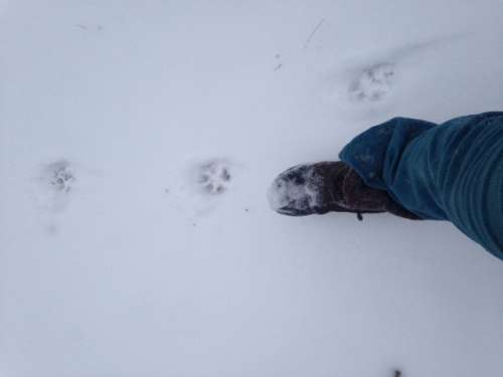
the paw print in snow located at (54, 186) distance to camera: 133 cm
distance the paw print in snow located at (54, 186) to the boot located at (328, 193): 60 cm
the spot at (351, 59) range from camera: 119 cm
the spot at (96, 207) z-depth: 129 cm
